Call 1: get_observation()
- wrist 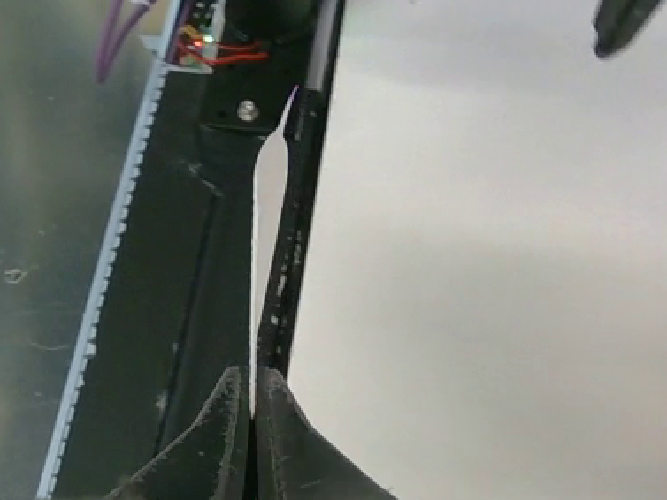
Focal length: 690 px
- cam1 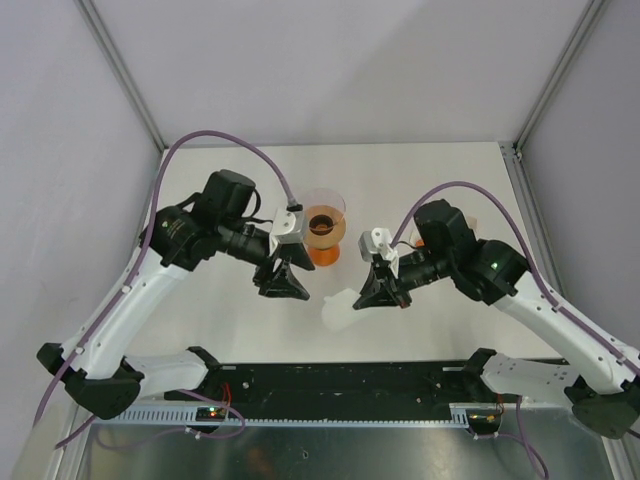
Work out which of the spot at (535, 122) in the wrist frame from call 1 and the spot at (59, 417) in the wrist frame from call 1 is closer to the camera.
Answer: The spot at (59, 417) in the wrist frame from call 1
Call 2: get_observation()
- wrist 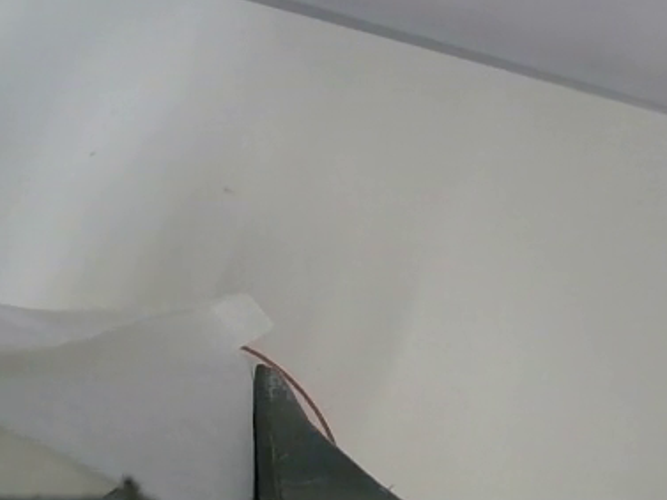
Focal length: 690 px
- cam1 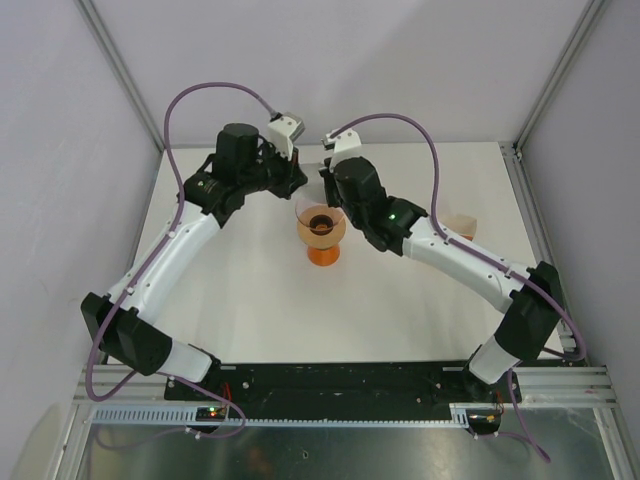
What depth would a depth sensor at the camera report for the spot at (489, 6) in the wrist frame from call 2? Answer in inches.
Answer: 21.3in
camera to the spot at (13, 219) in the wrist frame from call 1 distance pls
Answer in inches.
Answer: 18.7in
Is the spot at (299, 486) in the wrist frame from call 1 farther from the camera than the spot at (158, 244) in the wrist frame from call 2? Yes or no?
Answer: No
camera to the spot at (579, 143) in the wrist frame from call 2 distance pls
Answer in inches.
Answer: 21.1in
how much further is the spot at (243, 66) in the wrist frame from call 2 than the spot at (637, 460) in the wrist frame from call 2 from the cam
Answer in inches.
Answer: 4.6in
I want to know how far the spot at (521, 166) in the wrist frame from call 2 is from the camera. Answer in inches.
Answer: 20.6in
